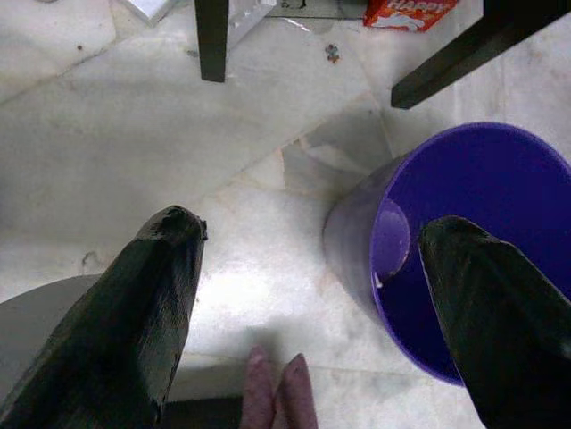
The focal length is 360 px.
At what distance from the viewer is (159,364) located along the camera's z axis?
0.222 feet

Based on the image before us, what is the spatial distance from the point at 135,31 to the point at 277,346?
565mm

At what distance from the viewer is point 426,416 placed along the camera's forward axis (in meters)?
0.678

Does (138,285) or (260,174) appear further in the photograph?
(260,174)

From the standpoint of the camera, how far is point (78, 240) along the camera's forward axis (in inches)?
22.01

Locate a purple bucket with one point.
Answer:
(494, 180)

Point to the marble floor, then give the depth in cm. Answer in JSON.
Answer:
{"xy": [135, 134], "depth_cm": 58.3}

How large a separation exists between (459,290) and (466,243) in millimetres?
12

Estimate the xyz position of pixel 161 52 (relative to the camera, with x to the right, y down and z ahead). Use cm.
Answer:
(-19.8, -26.0, 59.2)

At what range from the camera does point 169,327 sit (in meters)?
0.071

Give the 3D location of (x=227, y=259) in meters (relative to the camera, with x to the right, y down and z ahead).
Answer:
(-0.093, 0.079, 0.608)

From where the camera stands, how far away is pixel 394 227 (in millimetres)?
632

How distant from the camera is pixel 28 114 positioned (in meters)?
0.553

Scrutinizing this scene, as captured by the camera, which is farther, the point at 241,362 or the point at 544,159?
the point at 241,362

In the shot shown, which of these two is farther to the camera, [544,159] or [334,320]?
[334,320]

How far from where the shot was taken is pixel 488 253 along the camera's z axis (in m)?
0.073

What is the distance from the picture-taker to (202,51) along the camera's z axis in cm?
51.3

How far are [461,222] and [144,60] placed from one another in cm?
61.6

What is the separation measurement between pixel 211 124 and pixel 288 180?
16.1 centimetres
